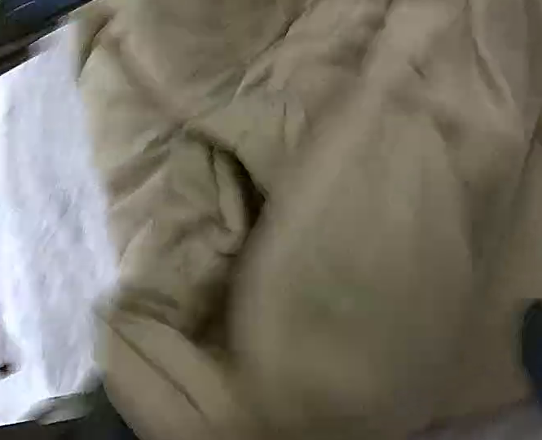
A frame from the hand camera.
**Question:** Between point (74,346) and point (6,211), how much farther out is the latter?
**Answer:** 22.3 cm

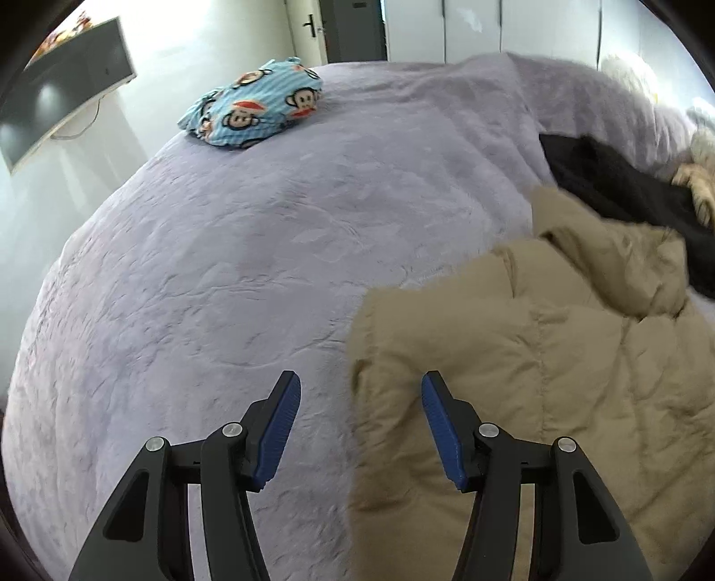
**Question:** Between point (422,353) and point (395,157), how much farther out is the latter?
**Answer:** 18.8 cm

